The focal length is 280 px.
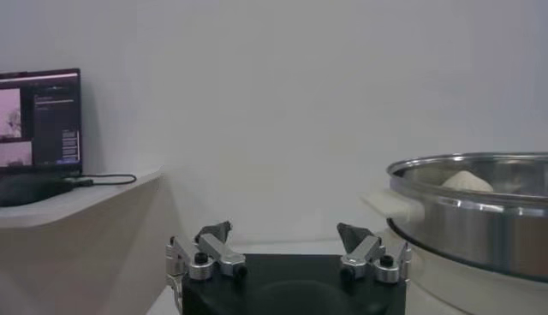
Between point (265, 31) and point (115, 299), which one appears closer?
point (265, 31)

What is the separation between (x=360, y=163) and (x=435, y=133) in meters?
0.185

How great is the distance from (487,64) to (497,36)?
0.063 metres

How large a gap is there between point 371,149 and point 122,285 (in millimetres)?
760

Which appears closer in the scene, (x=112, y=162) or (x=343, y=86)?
(x=343, y=86)

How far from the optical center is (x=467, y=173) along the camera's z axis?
0.442 meters

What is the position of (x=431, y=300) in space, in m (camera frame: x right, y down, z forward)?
(0.183, 0.167, 0.328)

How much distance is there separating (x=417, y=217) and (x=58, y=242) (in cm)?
89.9

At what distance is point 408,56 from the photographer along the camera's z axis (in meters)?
0.646

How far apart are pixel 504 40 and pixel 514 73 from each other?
75 mm

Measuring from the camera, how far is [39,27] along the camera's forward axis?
0.703m

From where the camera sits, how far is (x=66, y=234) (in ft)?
2.506

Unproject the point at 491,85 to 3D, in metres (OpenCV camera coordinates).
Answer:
(0.491, -0.167, 0.634)

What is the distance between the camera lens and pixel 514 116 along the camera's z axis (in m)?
0.633

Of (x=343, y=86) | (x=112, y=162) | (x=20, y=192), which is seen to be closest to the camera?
(x=20, y=192)

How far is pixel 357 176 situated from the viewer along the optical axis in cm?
68.3

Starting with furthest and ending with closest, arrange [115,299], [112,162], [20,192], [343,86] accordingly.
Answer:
1. [115,299]
2. [112,162]
3. [343,86]
4. [20,192]

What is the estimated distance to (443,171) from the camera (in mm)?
480

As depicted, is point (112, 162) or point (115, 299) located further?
point (115, 299)

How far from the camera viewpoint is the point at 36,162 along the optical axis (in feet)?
2.229

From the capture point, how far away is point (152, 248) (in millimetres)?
750

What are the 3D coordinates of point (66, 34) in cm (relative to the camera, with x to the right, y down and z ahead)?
(-52.5, -31.1, 70.0)

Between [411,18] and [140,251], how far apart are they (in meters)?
0.889
